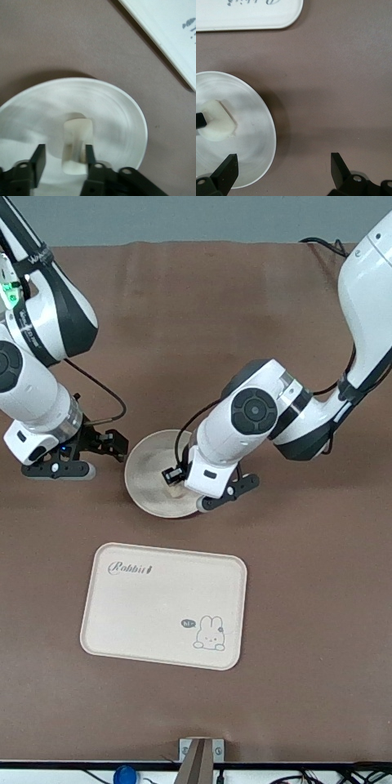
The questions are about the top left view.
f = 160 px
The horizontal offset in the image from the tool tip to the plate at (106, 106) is 4.4 cm right.
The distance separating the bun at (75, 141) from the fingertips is 2.5 cm.
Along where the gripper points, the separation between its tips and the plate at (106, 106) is 0.7 cm.
